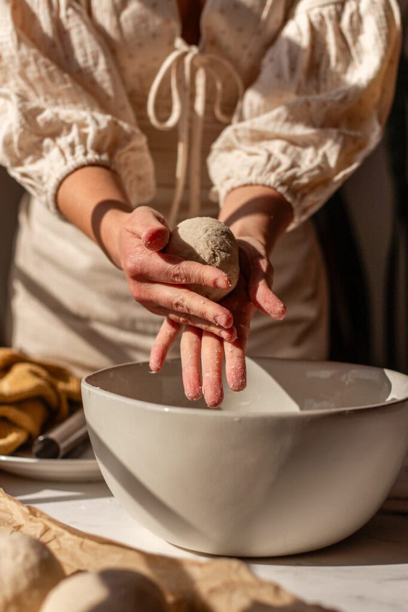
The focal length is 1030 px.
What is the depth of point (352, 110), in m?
1.21
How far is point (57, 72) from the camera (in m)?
1.13
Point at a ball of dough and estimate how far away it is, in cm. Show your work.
Position in the image: (207, 250)
Opposite edges: (185, 220), (233, 287)
Size in the image = √((233 - 185)² + (287 - 220)²) = 82 px
Real size ≈ 7.4 cm
Depth = focal length · real size / size in the image = 1030 · 7.4 / 82 = 93.0 cm
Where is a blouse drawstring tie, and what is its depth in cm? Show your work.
Position in the image: (183, 113)
Opposite edges: (171, 228), (195, 46)
Size in the image = √((195 - 171)² + (228 - 46)²) = 184 px
Real size ≈ 22.7 cm
Depth = focal length · real size / size in the image = 1030 · 22.7 / 184 = 127.1 cm
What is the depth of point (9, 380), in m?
1.00
